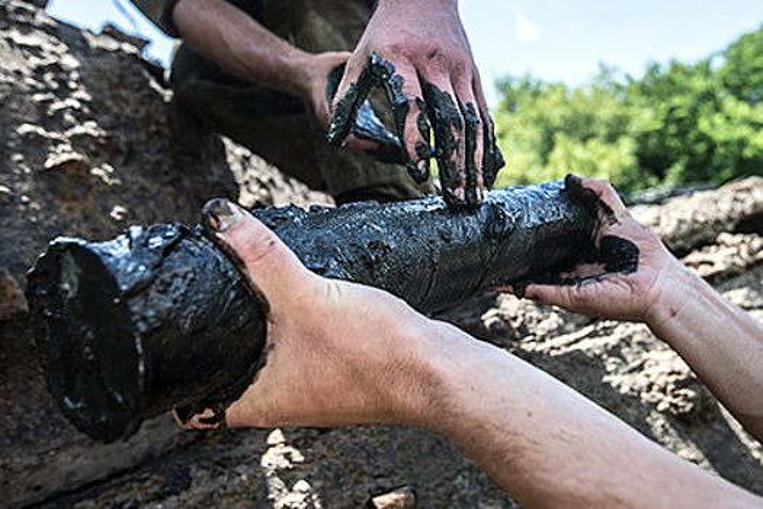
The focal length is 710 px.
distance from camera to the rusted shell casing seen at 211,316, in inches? 15.8 in
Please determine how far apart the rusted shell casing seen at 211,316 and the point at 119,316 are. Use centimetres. 5.0 cm
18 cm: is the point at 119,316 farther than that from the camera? Yes
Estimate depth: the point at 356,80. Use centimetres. 56.9 cm
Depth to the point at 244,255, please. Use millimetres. 405 mm
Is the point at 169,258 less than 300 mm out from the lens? No
